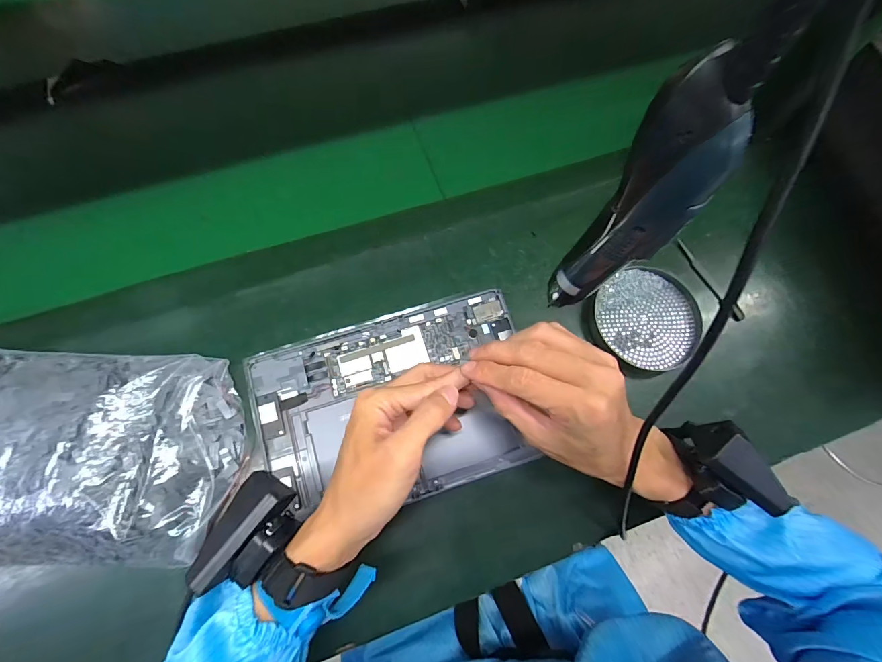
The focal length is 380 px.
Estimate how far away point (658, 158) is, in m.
0.180
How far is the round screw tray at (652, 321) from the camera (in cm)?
40.6
